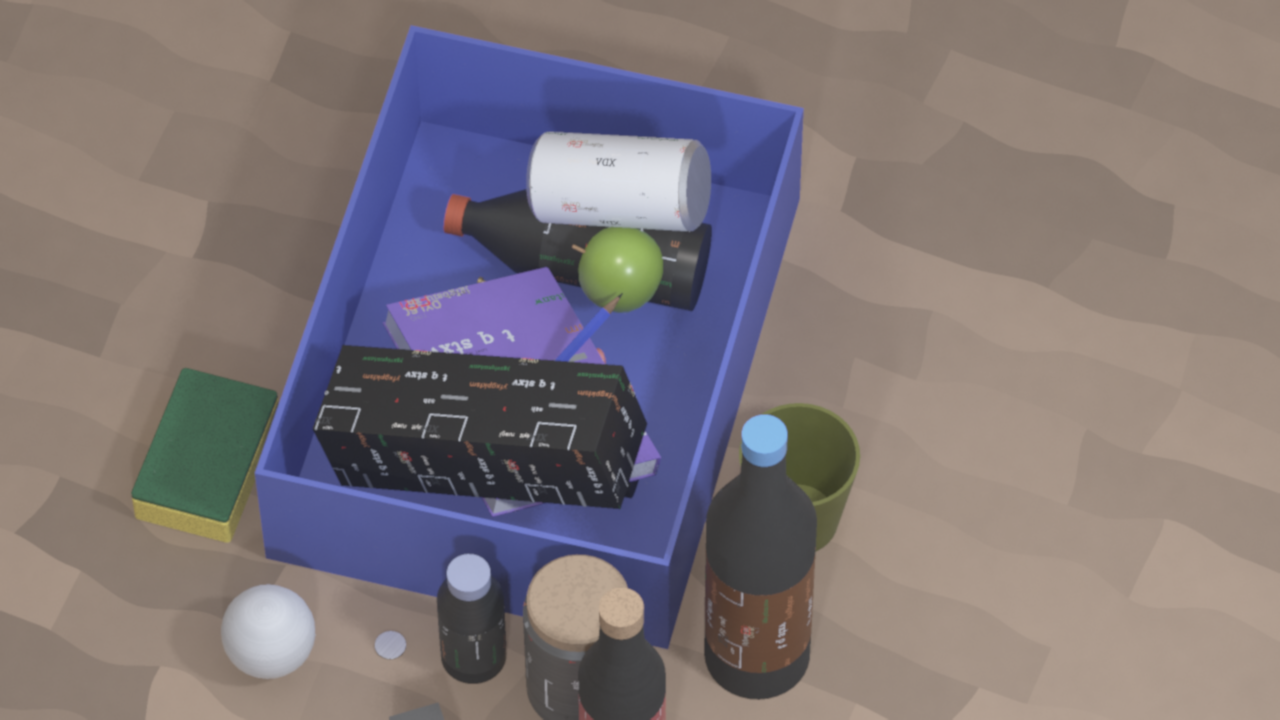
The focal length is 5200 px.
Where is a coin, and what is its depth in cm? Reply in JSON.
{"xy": [390, 645], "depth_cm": 371.4}
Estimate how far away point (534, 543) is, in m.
3.634
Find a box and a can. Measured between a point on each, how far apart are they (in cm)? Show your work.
Box: pixel (481, 426), depth ≈ 361.5 cm
Can: pixel (619, 181), depth ≈ 373.9 cm
Gap in the image plane ≈ 19.9 cm
Depth gap = 373.9 − 361.5 = 12.4 cm
Total distance = √(gap in the image plane² + depth gap²) = √(19.9² + 12.4²) = 23.4 cm
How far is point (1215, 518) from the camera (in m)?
3.770
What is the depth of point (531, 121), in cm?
391.6
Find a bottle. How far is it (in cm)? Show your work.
Position in the image: (759, 571)
Opposite edges: (705, 555), (814, 559)
Span in the image = √((814 − 705)² + (559 − 555)²) = 109 px
Physical span ≈ 7.5 cm
Depth = focal length × physical span ÷ span in the image = 5200 × 7.5 ÷ 109 = 357.8 cm
